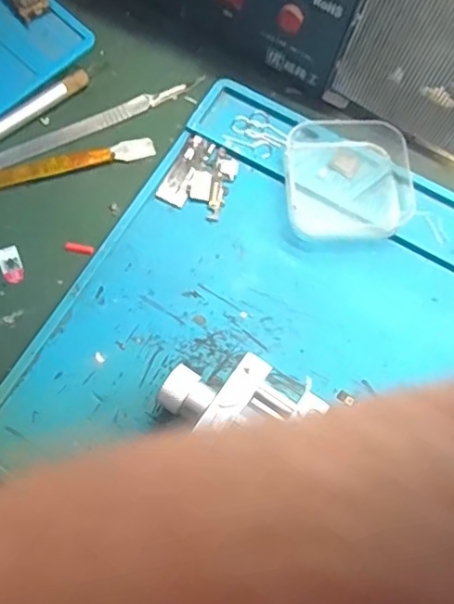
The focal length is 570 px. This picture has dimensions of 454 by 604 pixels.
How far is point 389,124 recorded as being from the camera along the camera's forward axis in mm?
320

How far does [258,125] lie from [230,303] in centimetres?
10.8

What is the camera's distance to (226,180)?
1.034ft

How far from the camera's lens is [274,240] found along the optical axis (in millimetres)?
307

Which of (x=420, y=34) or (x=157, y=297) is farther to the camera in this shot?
(x=420, y=34)

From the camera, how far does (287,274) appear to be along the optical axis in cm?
30.0

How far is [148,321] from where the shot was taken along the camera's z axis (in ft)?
0.918

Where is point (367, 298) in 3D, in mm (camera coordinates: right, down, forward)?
(71, -1, 298)

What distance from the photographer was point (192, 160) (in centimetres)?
31.7

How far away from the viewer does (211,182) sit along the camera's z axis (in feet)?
1.026

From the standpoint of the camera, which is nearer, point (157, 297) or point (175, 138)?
point (157, 297)

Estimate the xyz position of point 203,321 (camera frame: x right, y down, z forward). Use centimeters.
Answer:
(-1.2, 1.0, 28.4)

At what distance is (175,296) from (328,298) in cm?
7.8

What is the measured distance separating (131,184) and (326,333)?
5.11 inches

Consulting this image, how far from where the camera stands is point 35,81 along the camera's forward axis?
32.8cm

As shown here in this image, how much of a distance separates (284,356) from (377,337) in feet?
0.159

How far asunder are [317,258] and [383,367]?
6.6 cm

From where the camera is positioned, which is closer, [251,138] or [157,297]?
[157,297]

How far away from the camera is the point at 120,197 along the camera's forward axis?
0.307 meters

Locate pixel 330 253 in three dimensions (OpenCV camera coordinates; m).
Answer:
(0.053, -0.024, 0.306)

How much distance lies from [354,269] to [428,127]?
0.090 m
